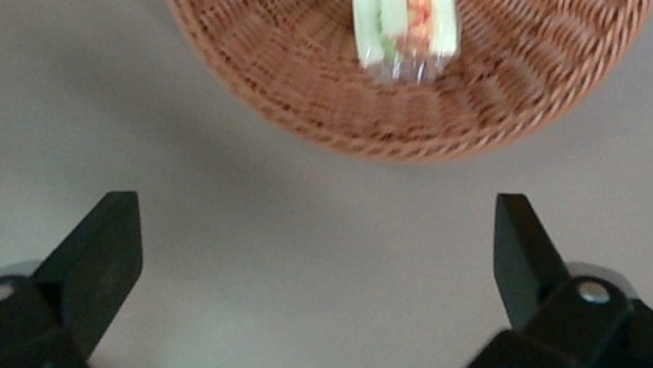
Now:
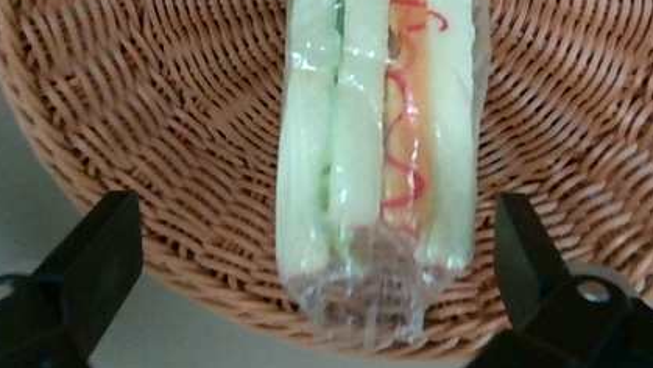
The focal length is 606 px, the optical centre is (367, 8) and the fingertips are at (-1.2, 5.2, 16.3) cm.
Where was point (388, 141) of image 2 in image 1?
out of view
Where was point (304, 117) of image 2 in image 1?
out of view
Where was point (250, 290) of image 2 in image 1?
[336, 130]
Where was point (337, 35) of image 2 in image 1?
out of view
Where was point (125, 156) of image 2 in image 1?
[249, 55]
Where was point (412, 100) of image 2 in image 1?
out of view
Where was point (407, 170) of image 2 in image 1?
[419, 9]
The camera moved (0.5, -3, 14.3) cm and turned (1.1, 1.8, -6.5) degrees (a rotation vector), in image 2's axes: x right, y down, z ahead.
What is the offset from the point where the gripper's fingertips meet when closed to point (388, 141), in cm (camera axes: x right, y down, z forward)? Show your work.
In image 1: out of view, so can't triangulate
Estimated depth: about 14.5 cm
Right of the camera = (x - centre x) * depth / focal length = (388 - 367) * 14.5 / 606 = 0.5 cm
Down from the camera = (y - centre y) * depth / focal length = (141 - 8) * 14.5 / 606 = 3.2 cm
Offset = (right, down, depth) - fingertips = (0.5, 3.2, 14.5) - (-1.2, 5.2, 16.3) = (1.7, -2.0, -1.8) cm
Between the fingers? no
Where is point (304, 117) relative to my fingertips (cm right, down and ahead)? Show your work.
In image 1: out of view, so can't triangulate
Estimated depth: about 15.0 cm
Right of the camera = (x - centre x) * depth / focal length = (304 - 367) * 15.0 / 606 = -1.6 cm
Down from the camera = (y - centre y) * depth / focal length = (117 - 8) * 15.0 / 606 = 2.7 cm
Offset = (right, down, depth) - fingertips = (-1.6, 2.7, 15.0) - (-1.2, 5.2, 16.3) = (-0.4, -2.5, -1.3) cm
Between the fingers? no
